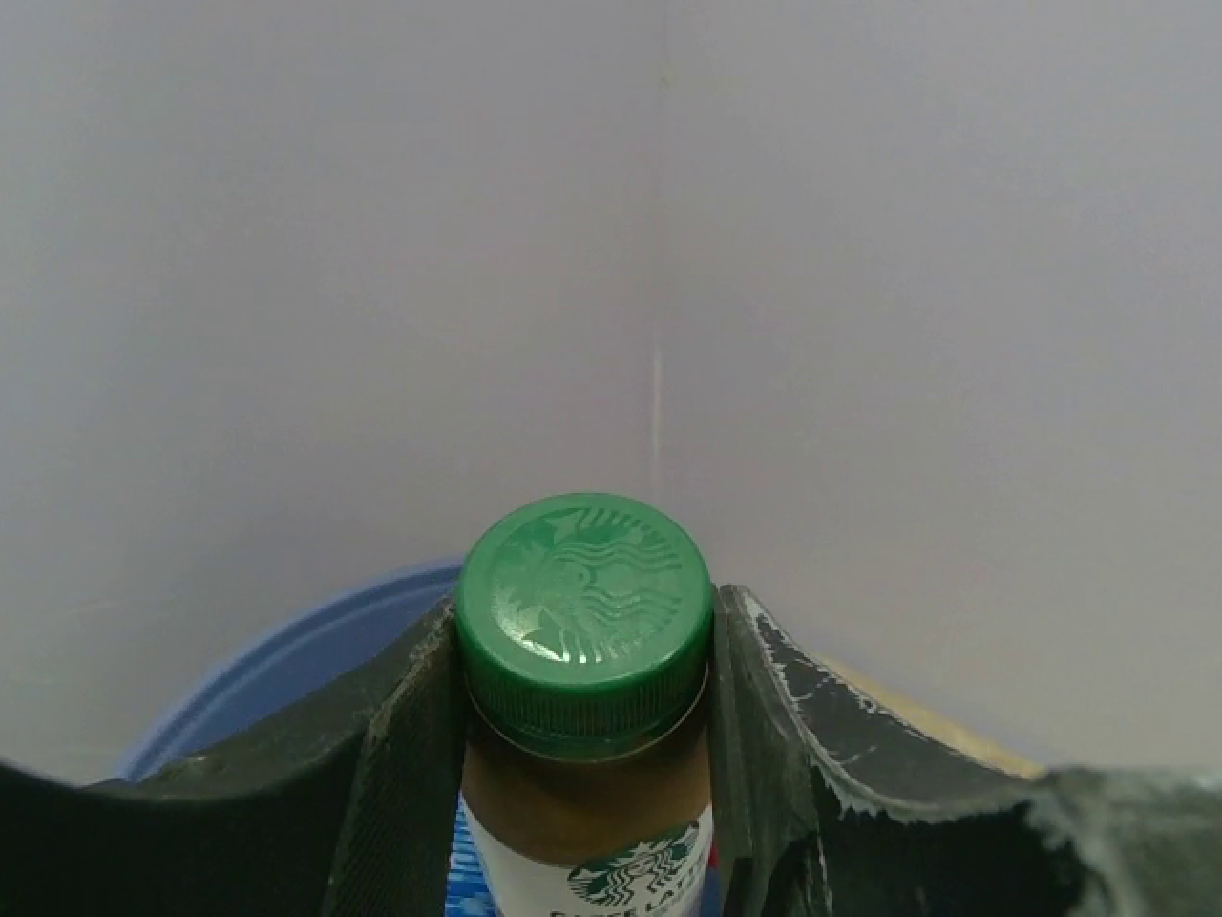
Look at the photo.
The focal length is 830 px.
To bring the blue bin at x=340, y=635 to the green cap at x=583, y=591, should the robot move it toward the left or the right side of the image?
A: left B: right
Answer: B: right
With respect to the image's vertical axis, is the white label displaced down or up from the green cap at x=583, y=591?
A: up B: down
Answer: B: down
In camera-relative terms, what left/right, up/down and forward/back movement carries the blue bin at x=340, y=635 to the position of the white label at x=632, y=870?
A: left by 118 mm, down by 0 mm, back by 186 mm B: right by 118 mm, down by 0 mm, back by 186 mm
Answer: B: right by 118 mm, down by 0 mm, back by 186 mm
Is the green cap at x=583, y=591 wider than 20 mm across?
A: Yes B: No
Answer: A: Yes
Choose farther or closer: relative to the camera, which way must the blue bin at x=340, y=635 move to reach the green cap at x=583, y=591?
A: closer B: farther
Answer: A: closer
